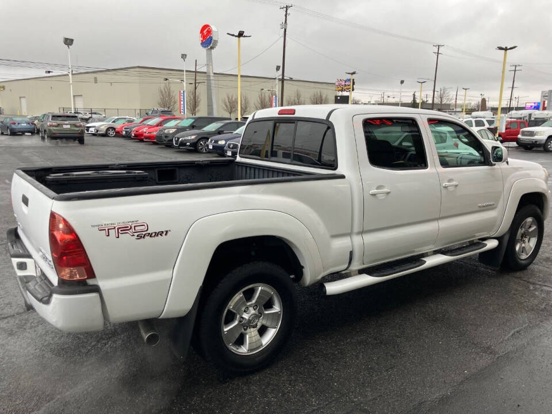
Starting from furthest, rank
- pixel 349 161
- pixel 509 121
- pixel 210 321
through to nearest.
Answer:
pixel 509 121 > pixel 349 161 > pixel 210 321

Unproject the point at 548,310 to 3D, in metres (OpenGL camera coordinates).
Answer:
(2.67, -1.02, -4.25)

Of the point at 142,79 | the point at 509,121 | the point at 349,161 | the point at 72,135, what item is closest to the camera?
the point at 349,161

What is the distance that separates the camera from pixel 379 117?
12.7 ft

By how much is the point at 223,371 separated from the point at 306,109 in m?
2.37

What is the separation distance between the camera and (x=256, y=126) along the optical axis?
15.5 ft

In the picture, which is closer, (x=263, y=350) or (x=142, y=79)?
(x=263, y=350)

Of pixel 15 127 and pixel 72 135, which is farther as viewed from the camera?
pixel 15 127

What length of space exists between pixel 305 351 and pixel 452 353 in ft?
3.83

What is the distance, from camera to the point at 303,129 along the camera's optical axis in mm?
4035

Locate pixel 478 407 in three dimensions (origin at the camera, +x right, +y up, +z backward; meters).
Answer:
(1.30, -1.29, -2.80)

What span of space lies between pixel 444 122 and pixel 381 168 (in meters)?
1.15

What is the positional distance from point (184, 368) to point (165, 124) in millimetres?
24307

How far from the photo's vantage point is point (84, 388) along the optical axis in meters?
2.97

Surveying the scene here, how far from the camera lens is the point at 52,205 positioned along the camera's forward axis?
242cm

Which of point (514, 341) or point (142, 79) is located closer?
point (514, 341)

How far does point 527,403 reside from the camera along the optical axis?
2.84m

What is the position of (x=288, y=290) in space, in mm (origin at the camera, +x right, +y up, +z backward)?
(92, -617, -3227)

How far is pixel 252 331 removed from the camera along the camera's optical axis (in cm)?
317

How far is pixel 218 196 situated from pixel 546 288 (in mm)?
4027

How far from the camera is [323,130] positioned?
379 centimetres

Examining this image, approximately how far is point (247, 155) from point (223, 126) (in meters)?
17.1

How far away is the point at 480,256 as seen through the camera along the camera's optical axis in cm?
528
